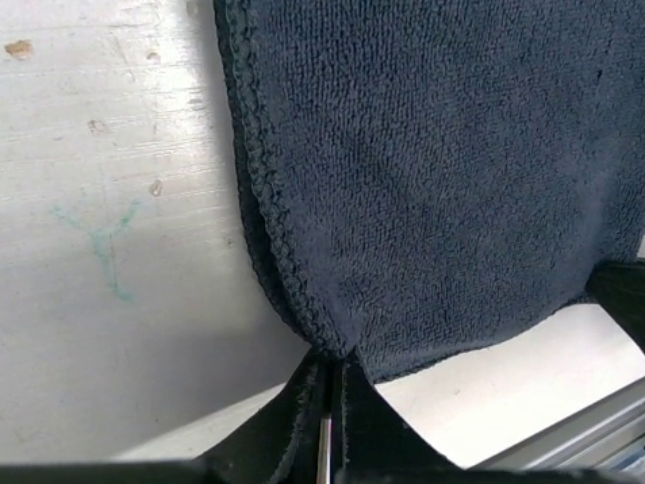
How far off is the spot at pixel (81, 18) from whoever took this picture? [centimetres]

8.9 cm

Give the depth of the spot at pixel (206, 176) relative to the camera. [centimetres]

11.1 cm

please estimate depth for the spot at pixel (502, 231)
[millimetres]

155 mm

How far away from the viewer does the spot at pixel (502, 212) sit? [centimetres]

15.2 cm

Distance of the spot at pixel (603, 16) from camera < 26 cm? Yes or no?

yes

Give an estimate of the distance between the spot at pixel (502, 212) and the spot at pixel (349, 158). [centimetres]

5.6 cm

